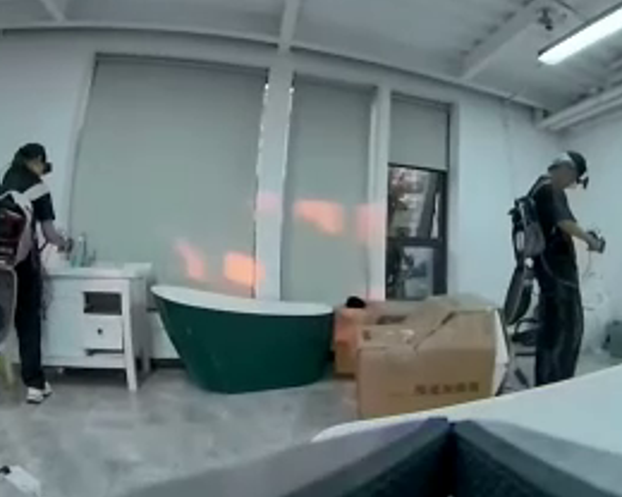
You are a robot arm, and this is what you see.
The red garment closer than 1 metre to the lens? I can't find the red garment in this picture.
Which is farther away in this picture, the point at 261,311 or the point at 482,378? The point at 261,311 is deeper.
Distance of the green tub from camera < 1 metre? no
